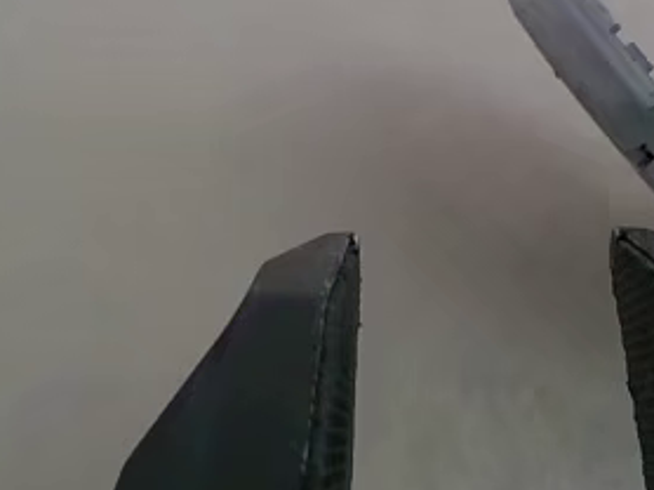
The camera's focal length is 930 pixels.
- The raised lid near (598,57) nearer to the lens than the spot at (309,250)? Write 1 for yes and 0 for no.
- 0
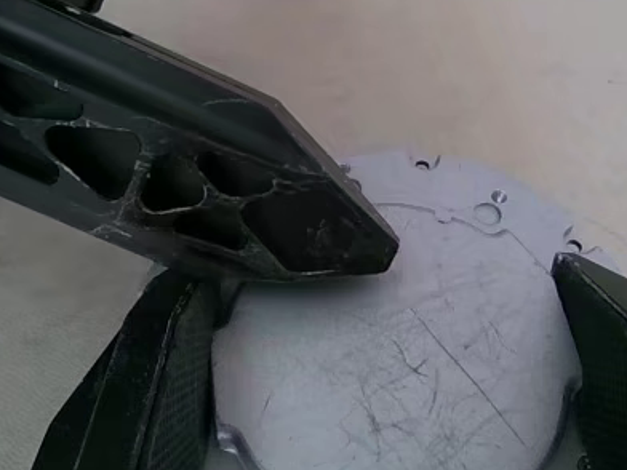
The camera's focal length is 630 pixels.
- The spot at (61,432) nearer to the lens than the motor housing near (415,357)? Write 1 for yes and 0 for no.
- 1
